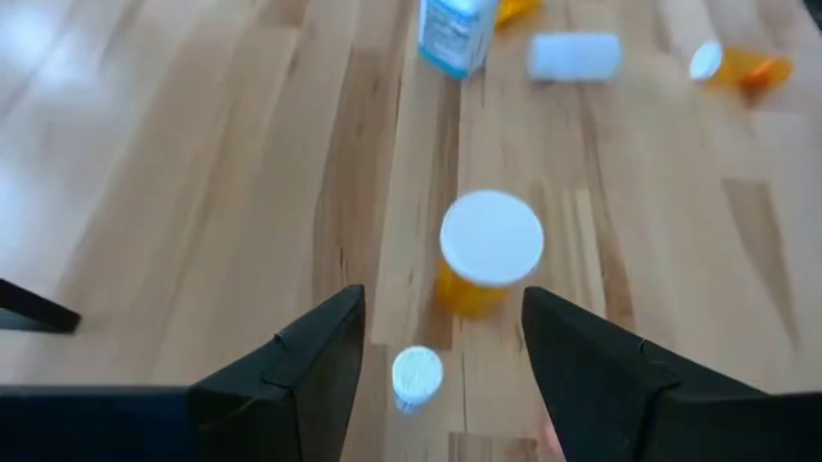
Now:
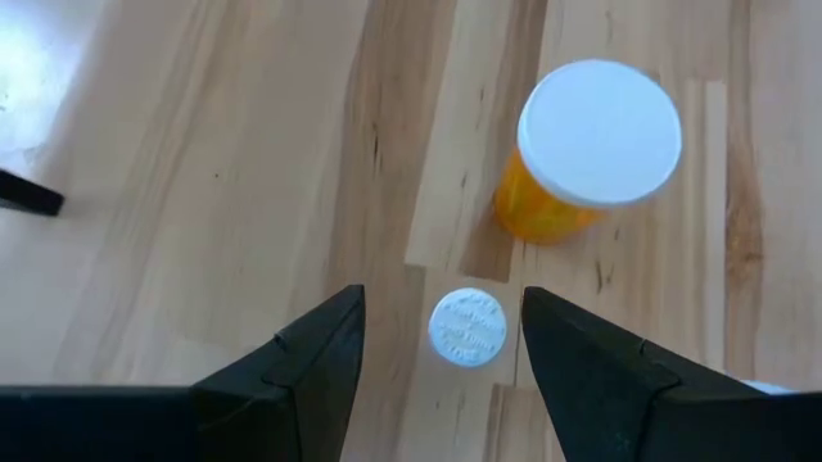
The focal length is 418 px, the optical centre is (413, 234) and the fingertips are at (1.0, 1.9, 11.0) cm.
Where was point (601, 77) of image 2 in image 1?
[489, 201]
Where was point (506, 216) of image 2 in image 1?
[445, 300]
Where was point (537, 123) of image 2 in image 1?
[453, 237]
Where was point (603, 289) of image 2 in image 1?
[522, 348]
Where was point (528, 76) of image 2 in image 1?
[450, 193]
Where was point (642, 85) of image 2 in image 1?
[515, 204]
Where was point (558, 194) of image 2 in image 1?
[475, 281]
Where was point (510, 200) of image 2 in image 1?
[446, 288]
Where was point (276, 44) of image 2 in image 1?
[258, 185]
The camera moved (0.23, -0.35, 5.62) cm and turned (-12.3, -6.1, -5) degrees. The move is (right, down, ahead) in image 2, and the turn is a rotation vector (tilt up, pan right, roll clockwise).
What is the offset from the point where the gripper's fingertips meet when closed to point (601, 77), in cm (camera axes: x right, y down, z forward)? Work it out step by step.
Match in image 1: (489, 201)
Lens distortion: small
Corrected for the turn = (489, 201) rotated by (12.3, 6.1, 5) degrees = (547, 115)
Parallax in x = 547 - 601 = -54 px
Pixels from centre = 547 - 413 = 134 px
Depth = (focal length * move right - pixels from centre * move ahead) / parallax = (418 * 0.23 - 134 * 5.62) / (-54) = (96.14 - 753.08) / (-54) = -656.94 / (-54) = 12.2 cm
Right of the camera = (x - centre x) * depth / focal length = (601 - 413) * 12.2 / 418 = 5.5 cm
Down from the camera = (y - centre y) * depth / focal length = (77 - 234) * 12.2 / 418 = -4.6 cm
From the fingertips = (right, down, depth) - fingertips = (5.5, -4.6, 12.2) - (1.0, 1.9, 11.0) = (4.5, -6.5, 1.2) cm
Between the fingers? no
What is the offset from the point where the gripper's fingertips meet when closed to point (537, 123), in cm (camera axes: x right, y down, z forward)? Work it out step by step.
Match in image 1: (453, 237)
Lens distortion: small
Corrected for the turn = (453, 237) rotated by (12.3, 6.1, 5) degrees = (504, 151)
Parallax in x = 504 - 537 = -33 px
Pixels from centre = 504 - 413 = 91 px
Depth = (focal length * move right - pixels from centre * move ahead) / parallax = (418 * 0.23 - 91 * 5.62) / (-33) = (96.14 - 511.42) / (-33) = -415.28 / (-33) = 12.6 cm
Right of the camera = (x - centre x) * depth / focal length = (537 - 413) * 12.6 / 418 = 3.7 cm
Down from the camera = (y - centre y) * depth / focal length = (123 - 234) * 12.6 / 418 = -3.3 cm
From the fingertips = (right, down, depth) - fingertips = (3.7, -3.3, 12.6) - (1.0, 1.9, 11.0) = (2.7, -5.2, 1.6) cm
Between the fingers? no
